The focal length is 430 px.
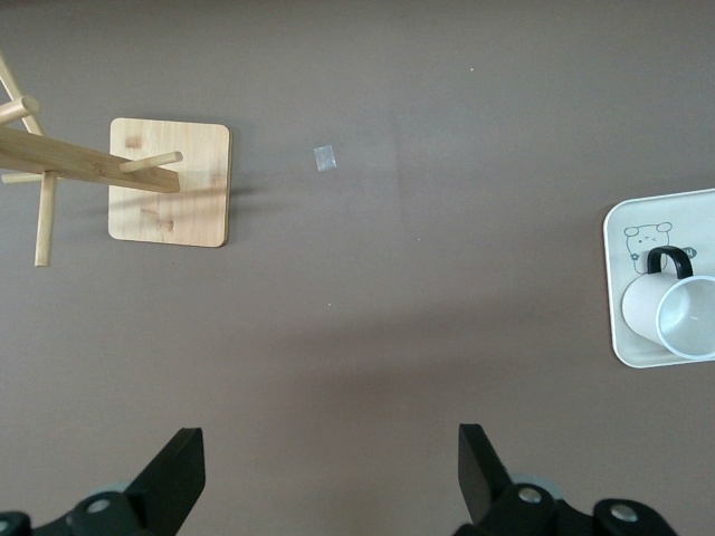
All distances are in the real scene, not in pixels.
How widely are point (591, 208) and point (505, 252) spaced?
12.2cm

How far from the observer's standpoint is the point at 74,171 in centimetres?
37.7

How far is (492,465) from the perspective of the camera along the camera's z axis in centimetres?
11.9

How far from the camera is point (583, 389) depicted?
1.880 ft

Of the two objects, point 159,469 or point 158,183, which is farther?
point 158,183

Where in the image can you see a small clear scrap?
(324, 158)

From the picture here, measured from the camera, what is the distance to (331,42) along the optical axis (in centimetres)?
54.9

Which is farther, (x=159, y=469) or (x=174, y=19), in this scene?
(x=174, y=19)

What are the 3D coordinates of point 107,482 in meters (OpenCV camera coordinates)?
(-0.366, 0.304, 0.619)

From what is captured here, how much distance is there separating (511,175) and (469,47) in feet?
0.556

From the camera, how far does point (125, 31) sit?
22.09 inches

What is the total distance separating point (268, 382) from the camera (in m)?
0.594

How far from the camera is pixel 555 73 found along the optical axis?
1.768 ft

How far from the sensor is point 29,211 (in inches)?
23.23

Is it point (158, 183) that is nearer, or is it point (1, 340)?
point (158, 183)

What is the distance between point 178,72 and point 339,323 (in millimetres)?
392

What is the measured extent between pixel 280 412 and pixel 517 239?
1.294ft

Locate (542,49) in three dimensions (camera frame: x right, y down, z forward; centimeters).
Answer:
(22.7, -27.9, 53.7)
